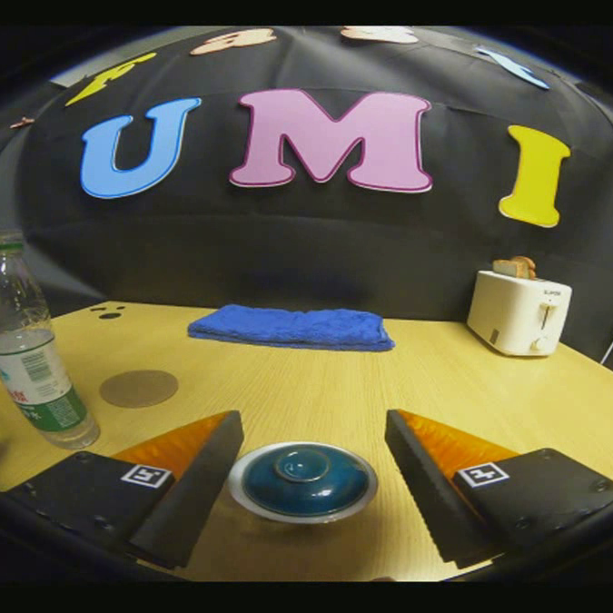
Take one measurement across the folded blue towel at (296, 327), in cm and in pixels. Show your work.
Physical span ≈ 37.0 cm
Opposite edges: (191, 324), (386, 331)
Apparent span = sqrt((386 - 191)^2 + (331 - 324)^2) = 195 px
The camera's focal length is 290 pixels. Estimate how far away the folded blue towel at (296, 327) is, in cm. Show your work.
Depth = focal length * physical span / apparent span = 290 * 37.0 / 195 = 55.0 cm
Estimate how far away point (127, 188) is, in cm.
54.2
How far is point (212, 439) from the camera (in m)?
0.109
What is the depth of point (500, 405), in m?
0.285
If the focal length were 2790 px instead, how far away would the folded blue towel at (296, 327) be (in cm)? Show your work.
Depth = focal length * physical span / apparent span = 2790 * 37.0 / 195 = 529.4 cm
